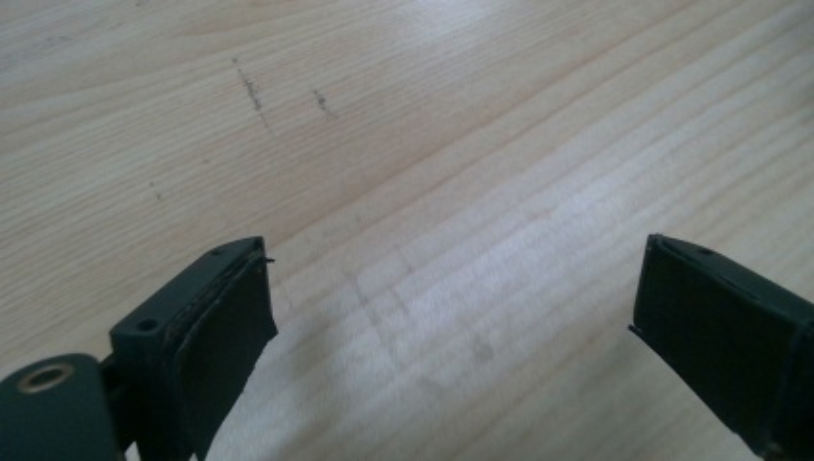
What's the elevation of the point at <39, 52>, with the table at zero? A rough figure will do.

0 mm

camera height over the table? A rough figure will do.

116 mm

